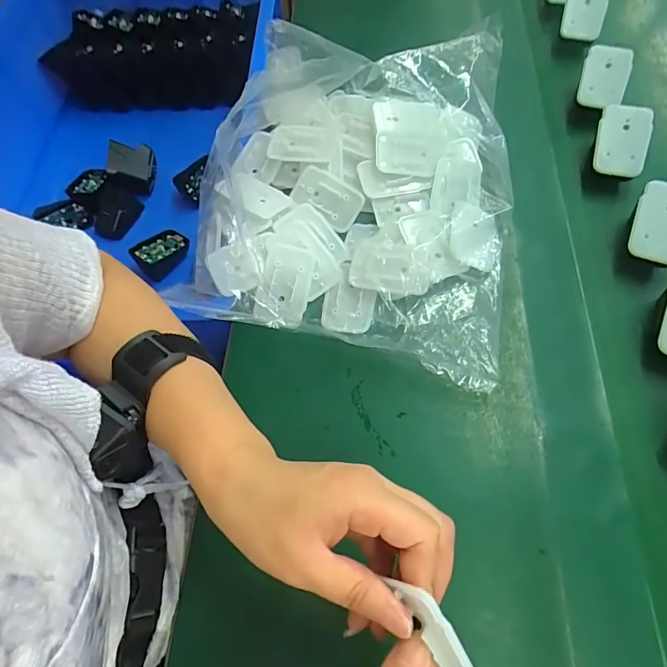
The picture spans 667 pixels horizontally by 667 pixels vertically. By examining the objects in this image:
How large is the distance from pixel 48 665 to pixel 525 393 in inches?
12.02

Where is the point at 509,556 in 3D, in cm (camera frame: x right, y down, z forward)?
(11.4, 14.5, 27.6)

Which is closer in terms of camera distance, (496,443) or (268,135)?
(496,443)

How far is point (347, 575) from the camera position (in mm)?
196

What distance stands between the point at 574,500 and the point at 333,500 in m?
0.19

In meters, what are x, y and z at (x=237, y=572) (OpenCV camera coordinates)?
(-0.071, 0.177, 0.315)

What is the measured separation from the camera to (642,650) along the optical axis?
0.25 metres

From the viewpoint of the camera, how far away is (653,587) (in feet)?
0.87

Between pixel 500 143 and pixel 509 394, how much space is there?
20.5 cm

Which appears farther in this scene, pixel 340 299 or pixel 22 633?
pixel 340 299

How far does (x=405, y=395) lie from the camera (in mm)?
326

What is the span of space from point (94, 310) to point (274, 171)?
22.7cm

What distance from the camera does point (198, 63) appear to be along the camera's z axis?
0.64 metres

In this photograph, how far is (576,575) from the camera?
0.27 meters

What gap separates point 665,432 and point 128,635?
0.38 m

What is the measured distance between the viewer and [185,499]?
0.32 metres

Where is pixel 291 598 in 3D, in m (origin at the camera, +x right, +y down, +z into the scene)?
(-0.031, 0.193, 0.310)

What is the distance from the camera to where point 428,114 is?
1.259 feet

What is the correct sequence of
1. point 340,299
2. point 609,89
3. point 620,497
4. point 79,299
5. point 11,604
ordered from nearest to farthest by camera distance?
point 11,604 → point 79,299 → point 620,497 → point 340,299 → point 609,89

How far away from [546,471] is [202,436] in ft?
0.76

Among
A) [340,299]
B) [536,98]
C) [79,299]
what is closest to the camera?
[79,299]

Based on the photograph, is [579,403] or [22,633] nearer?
[22,633]

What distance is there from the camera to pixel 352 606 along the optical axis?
0.643 feet
